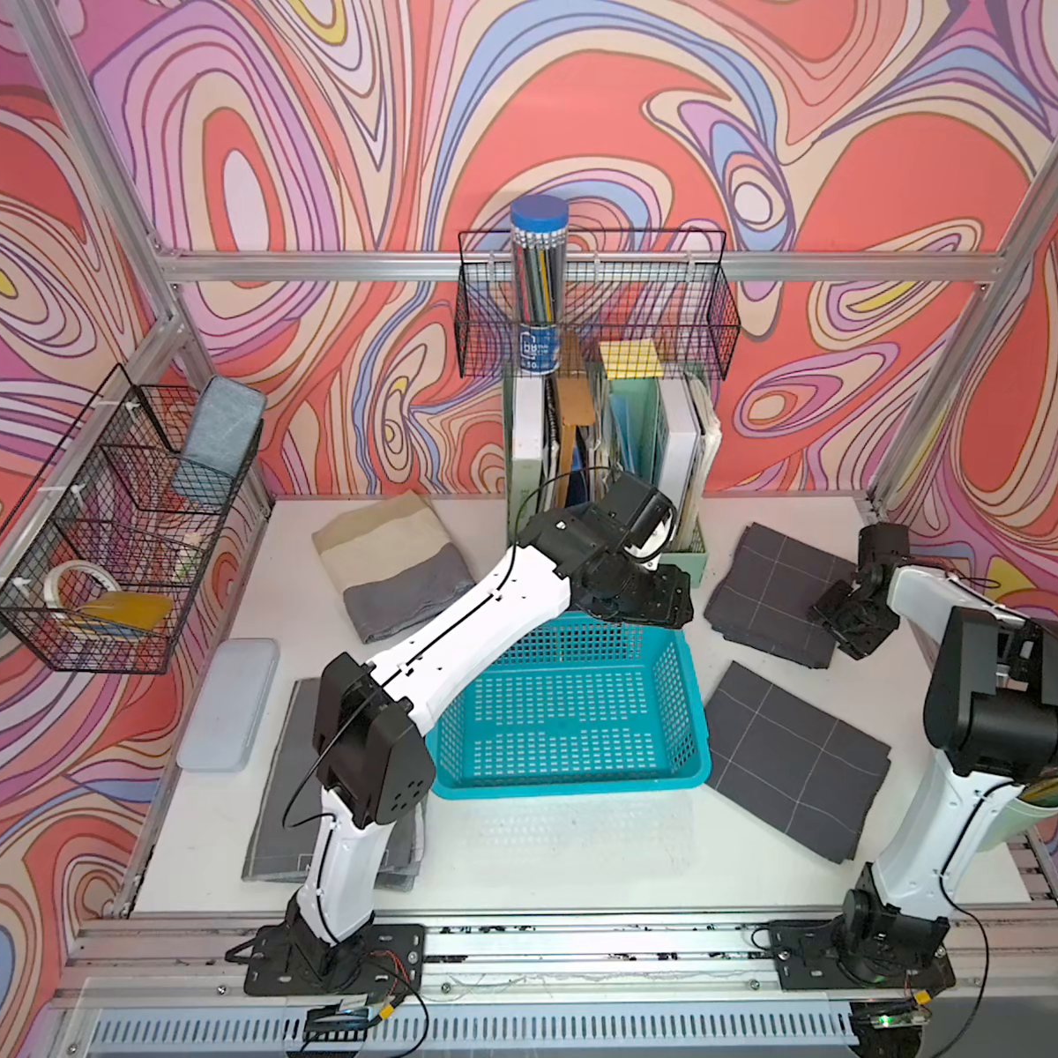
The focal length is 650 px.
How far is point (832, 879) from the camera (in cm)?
81.4
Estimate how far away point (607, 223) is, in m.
0.898
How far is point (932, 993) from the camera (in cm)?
71.7
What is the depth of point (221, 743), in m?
0.901
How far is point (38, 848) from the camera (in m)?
0.707
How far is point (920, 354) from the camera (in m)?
1.053
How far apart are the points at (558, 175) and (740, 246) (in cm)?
27.5
